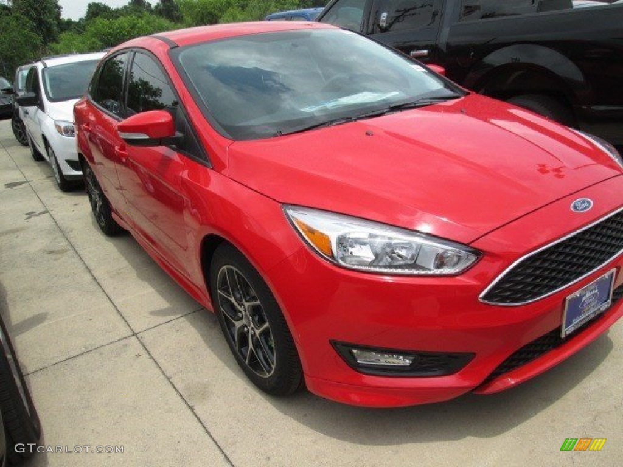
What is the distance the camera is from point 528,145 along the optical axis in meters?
2.43

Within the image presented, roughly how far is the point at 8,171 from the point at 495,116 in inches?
302

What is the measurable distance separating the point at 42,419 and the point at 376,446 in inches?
62.3

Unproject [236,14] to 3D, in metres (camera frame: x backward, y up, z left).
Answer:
(-52.50, 20.89, 7.10)

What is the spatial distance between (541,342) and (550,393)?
42 centimetres

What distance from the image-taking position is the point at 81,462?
233cm

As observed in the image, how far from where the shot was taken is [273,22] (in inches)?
138

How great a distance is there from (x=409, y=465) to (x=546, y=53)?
131 inches

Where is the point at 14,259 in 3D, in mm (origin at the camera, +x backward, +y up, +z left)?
(-4617, -222, 2484)

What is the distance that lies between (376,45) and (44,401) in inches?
112

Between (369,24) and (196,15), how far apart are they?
61534 millimetres

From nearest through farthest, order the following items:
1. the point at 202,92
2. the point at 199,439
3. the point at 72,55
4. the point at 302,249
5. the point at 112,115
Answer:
the point at 302,249 → the point at 199,439 → the point at 202,92 → the point at 112,115 → the point at 72,55

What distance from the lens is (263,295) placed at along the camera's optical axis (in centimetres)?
220

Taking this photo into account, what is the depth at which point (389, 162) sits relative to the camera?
7.37 feet

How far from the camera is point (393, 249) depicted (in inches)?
75.0

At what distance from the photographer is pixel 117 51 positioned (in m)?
4.20

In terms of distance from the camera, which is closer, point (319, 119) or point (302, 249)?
point (302, 249)

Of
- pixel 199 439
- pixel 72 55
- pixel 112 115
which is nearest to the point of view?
pixel 199 439

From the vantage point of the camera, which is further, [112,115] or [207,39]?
[112,115]

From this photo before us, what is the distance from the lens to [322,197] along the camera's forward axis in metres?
2.08

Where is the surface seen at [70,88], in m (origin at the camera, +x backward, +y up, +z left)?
(-7.15, 1.88, 3.13)

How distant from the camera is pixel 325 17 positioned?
606 cm

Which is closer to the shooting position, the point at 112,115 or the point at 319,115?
the point at 319,115
